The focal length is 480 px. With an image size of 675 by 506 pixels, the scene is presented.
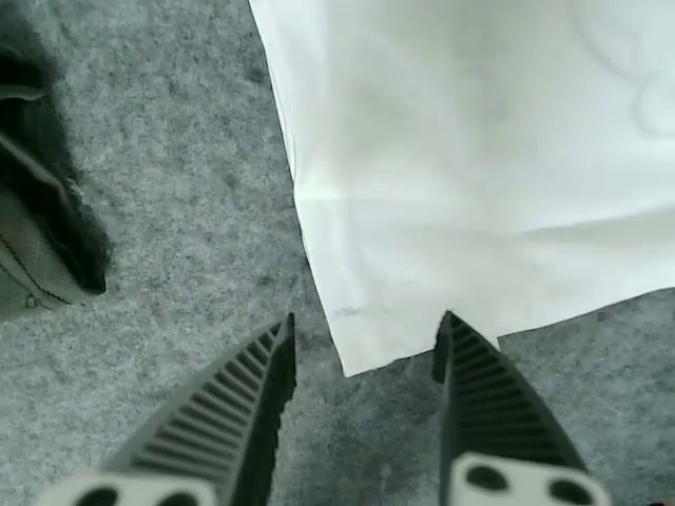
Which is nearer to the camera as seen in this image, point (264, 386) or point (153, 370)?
point (264, 386)

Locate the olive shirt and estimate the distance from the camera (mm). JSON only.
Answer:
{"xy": [37, 232], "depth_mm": 153}

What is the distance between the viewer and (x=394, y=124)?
154mm

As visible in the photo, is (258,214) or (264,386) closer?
(264,386)

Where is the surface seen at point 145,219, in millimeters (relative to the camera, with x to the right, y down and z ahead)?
(-66, -11, 171)

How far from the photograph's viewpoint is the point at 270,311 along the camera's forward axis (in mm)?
192

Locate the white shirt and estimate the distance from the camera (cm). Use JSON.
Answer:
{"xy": [454, 158], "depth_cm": 16.0}

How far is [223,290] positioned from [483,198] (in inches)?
4.08

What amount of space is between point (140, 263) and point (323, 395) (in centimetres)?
9.4

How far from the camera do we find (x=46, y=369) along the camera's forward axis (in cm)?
19.8

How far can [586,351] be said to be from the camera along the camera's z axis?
205mm

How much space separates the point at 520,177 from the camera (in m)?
0.164

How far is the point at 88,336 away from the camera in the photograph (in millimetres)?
193

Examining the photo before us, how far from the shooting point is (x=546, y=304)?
0.189 meters

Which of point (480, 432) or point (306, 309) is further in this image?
point (306, 309)

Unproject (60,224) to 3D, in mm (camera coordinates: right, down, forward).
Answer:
(-89, -9, 159)

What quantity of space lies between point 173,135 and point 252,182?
0.096 feet

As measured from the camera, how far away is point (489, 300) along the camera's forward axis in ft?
0.612

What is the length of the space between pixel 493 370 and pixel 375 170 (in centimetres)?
8.1
